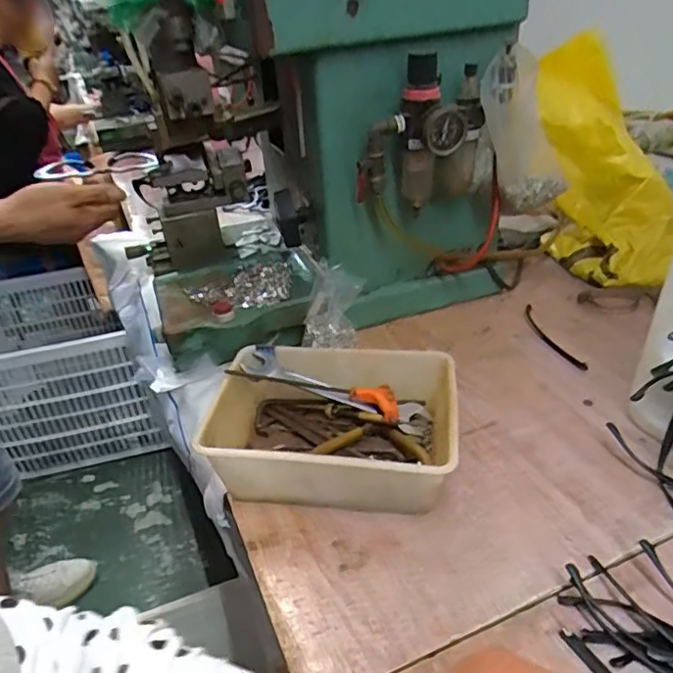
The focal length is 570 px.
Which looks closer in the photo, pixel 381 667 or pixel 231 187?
pixel 381 667

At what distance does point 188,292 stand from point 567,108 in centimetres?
52.5

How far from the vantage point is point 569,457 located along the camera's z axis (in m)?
0.503

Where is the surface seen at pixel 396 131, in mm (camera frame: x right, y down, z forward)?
(58, -199, 562)

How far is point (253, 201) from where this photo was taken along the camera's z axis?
109.6cm

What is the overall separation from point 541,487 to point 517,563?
8.1 centimetres

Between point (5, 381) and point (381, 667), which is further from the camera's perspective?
point (5, 381)

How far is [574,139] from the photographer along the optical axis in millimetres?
749

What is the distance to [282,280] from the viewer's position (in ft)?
2.253

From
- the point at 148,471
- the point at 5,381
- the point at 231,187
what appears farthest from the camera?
the point at 148,471

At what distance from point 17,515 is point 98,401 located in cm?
35.9

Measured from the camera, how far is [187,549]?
51.83 inches

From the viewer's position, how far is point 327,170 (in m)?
0.579

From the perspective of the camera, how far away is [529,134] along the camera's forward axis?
1.962 feet

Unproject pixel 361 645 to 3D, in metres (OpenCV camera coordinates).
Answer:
(0.017, 0.203, 0.375)

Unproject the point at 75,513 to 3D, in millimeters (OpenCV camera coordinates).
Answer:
(-663, 451, 1436)

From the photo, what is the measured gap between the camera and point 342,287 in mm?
614

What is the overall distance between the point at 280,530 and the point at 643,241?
1.967 ft

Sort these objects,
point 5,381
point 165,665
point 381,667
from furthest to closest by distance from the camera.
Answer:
point 5,381
point 381,667
point 165,665

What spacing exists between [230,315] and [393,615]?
1.083ft

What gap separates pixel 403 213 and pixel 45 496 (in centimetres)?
133.8

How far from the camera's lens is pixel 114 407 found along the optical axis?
1.495 metres

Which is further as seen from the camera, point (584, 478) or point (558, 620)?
point (584, 478)
